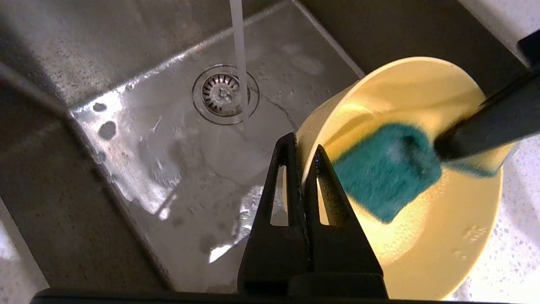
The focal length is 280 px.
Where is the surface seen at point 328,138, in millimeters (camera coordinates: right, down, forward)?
(34, -10, 158)

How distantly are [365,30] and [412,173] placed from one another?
328 millimetres

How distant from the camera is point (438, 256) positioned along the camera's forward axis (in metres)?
0.150

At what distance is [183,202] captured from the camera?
1.236 feet

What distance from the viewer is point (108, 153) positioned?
37.1 cm

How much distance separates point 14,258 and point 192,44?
328 millimetres

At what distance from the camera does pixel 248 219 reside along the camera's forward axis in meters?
0.392

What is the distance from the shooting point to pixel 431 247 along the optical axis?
0.155 meters

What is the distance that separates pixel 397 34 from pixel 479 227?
313mm

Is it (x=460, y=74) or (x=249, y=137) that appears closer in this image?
(x=460, y=74)

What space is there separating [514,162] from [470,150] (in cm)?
21.4

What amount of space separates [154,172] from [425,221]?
1.092 ft

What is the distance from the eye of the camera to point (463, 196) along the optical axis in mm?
154

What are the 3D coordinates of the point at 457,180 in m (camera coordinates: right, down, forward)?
(0.108, 0.014, 0.157)

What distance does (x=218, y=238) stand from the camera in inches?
14.81

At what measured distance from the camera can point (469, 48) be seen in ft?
1.050

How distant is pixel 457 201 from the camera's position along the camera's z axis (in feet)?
0.512

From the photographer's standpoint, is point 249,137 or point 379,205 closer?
point 379,205

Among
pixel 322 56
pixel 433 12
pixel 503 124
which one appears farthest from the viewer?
pixel 322 56

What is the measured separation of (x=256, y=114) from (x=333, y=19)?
0.648 ft

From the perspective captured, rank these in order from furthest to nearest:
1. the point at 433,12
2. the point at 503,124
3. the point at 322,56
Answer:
the point at 322,56, the point at 433,12, the point at 503,124

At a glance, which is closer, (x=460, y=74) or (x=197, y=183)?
(x=460, y=74)

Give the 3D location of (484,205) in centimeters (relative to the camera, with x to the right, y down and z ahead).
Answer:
(11.5, 2.7, 14.6)
